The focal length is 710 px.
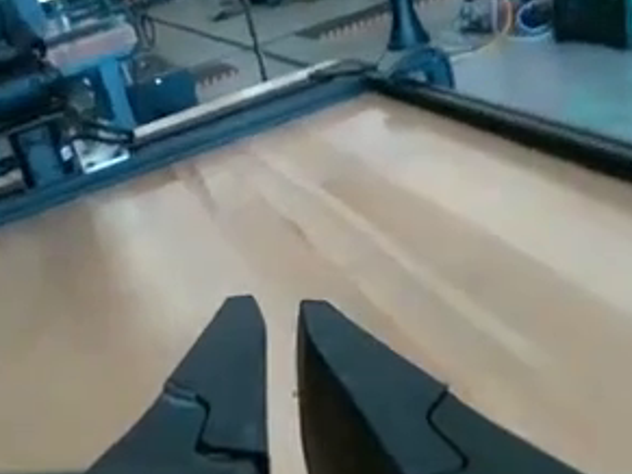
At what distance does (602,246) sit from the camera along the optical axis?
42.5cm

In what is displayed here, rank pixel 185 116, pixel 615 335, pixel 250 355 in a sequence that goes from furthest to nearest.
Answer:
pixel 185 116 → pixel 615 335 → pixel 250 355

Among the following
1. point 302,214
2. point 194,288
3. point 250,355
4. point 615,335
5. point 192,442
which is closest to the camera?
point 192,442

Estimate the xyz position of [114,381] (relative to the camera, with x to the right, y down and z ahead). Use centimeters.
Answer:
(-11.9, 8.5, 40.4)

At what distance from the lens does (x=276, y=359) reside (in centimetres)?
39.0

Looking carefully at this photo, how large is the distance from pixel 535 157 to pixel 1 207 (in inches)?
20.00

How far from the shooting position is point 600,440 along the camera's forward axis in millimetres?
301

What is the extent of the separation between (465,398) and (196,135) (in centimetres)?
50.2

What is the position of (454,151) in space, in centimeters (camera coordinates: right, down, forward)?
(11.1, -7.1, 59.7)

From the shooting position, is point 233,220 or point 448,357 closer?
point 448,357

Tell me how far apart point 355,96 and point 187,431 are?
761mm

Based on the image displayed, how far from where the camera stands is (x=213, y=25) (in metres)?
4.697

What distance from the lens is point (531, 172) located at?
0.532m

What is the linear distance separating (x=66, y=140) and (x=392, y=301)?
0.445 m

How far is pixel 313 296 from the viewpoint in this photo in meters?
0.442

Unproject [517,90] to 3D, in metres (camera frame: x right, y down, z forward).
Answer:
(0.890, -0.661, 3.301)

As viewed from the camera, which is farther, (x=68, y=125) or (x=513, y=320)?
(x=68, y=125)

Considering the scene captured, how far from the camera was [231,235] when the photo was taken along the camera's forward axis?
0.547m

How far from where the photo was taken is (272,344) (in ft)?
0.286

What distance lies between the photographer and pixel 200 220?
58.7 cm

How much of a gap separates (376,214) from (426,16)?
432.0 cm

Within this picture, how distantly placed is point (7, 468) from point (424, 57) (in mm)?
591

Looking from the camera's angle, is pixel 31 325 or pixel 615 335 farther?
pixel 31 325
